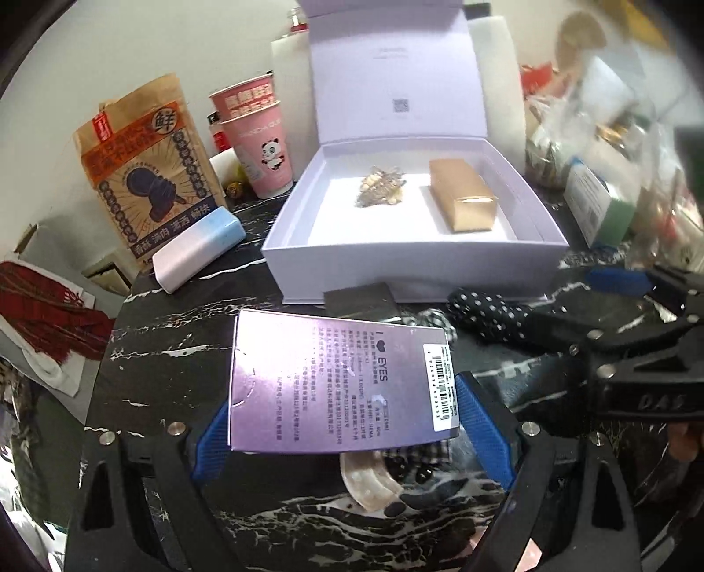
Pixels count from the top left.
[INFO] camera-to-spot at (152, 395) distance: 18.2 centimetres
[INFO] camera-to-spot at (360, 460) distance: 11.1 centimetres
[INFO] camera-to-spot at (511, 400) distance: 14.2 centimetres
